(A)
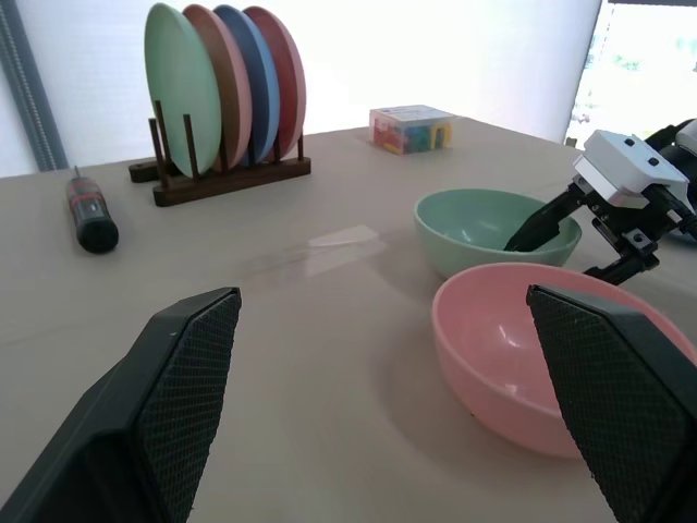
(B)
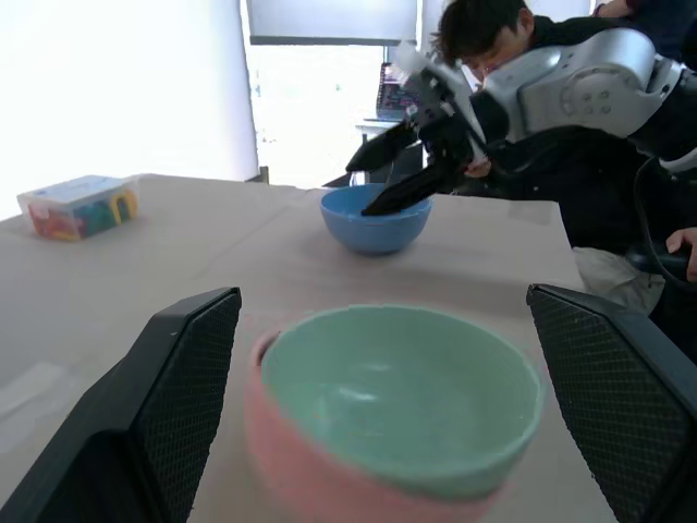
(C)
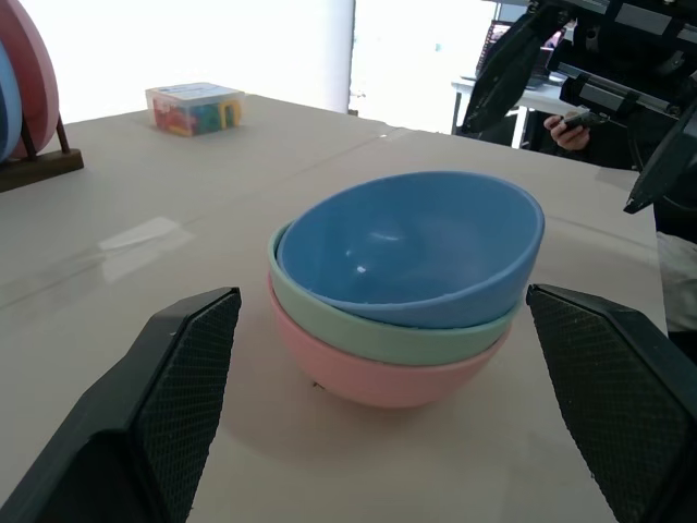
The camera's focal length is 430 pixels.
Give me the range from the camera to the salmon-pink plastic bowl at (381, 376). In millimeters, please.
183

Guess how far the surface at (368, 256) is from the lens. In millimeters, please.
276

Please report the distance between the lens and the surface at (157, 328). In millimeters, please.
74

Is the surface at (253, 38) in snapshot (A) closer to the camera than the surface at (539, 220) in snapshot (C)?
No

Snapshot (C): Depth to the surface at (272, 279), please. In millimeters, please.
209

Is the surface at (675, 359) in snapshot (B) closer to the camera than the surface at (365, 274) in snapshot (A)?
Yes

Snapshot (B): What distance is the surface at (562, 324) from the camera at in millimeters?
88

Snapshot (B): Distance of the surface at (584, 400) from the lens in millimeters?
78

